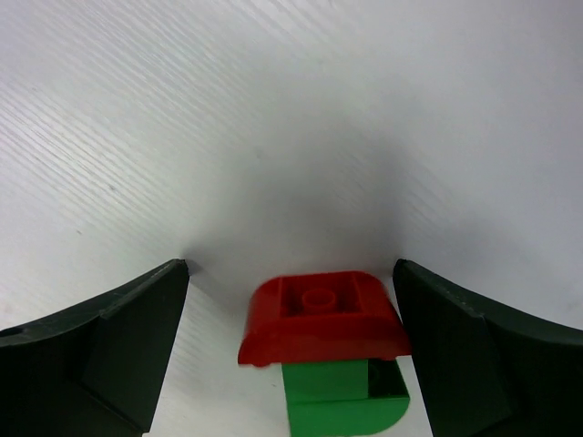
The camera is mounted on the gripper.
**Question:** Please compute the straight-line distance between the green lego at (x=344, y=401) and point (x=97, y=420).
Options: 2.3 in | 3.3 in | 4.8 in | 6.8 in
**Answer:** 3.3 in

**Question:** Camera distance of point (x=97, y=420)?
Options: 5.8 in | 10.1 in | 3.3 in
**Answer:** 3.3 in

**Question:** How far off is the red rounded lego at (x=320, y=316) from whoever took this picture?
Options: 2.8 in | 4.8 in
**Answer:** 4.8 in

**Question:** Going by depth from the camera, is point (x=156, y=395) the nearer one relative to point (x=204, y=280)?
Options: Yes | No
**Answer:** Yes

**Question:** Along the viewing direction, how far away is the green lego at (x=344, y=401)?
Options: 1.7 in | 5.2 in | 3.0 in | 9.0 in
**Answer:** 5.2 in

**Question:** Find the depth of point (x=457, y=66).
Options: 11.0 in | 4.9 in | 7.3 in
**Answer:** 4.9 in

